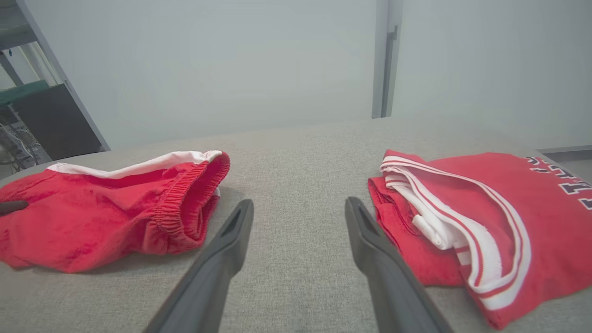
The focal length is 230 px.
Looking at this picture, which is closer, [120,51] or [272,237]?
[272,237]

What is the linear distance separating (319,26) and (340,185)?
1.728 feet

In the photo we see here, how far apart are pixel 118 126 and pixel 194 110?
0.927ft

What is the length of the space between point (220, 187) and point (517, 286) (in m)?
0.28

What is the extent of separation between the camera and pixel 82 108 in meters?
0.73

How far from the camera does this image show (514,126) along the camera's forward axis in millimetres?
707

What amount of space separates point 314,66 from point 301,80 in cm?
5.5

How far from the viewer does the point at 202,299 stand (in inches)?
2.42

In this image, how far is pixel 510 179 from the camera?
21.2 centimetres

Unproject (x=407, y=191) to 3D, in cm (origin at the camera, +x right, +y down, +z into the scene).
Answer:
(10.5, 2.5, 21.4)

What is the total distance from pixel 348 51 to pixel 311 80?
5.08 inches

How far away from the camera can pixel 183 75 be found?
67.6cm

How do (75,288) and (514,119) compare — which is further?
(514,119)

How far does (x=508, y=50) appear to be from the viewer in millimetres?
600

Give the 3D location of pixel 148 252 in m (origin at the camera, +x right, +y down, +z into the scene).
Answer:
(-0.133, 0.079, 0.202)

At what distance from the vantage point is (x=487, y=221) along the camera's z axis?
17.5 centimetres

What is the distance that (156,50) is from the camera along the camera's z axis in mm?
638

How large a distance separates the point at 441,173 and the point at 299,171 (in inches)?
6.23

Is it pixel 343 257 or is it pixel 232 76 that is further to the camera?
pixel 232 76

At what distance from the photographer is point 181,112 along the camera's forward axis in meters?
0.73

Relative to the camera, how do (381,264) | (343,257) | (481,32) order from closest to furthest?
(381,264) < (343,257) < (481,32)

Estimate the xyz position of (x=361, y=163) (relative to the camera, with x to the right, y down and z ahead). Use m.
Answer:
(0.088, -0.003, 0.300)

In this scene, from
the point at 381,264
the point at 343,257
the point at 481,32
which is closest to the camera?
the point at 381,264
